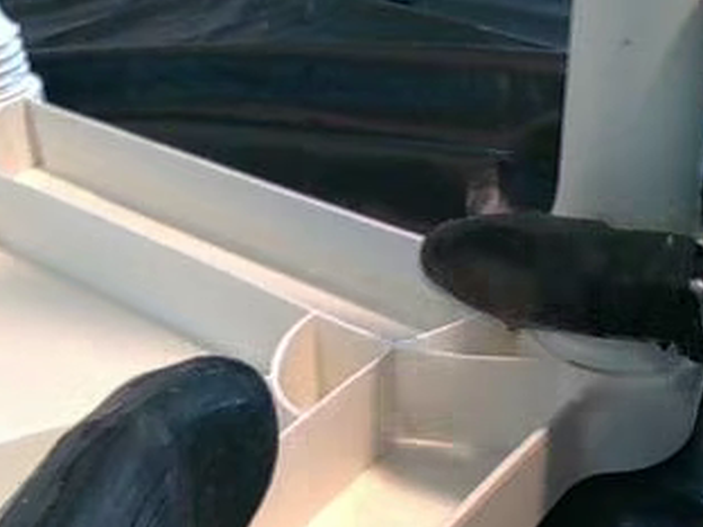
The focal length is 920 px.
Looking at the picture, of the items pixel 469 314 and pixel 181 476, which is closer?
pixel 181 476

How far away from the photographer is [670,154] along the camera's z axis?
0.21 m

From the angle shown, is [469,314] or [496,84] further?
[496,84]

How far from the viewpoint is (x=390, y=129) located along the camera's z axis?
0.45 metres

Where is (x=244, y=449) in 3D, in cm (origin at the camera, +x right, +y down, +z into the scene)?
(-1.0, 1.8, 9.1)

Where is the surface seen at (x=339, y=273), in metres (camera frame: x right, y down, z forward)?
(-0.003, 0.004, 0.307)

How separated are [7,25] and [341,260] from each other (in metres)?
0.19

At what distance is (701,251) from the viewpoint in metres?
0.20

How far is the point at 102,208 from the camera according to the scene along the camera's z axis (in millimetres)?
367

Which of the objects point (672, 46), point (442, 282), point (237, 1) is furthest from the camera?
point (237, 1)

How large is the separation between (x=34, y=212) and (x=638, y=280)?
220mm

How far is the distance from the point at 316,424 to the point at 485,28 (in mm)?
401

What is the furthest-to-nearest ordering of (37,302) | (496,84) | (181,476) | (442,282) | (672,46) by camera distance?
(496,84), (37,302), (442,282), (672,46), (181,476)

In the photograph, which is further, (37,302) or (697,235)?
(37,302)

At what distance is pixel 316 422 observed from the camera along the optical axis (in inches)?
8.83

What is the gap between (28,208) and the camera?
34.1 centimetres

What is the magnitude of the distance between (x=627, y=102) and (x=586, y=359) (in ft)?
0.22

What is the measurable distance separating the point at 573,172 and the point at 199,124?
0.28 m

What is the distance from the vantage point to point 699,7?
193mm

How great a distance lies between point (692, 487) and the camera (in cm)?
23.0

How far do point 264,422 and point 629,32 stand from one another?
0.14 metres

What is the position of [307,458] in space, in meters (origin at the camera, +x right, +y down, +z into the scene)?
(-0.010, 0.047, 0.222)

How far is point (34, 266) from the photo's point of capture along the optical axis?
338mm
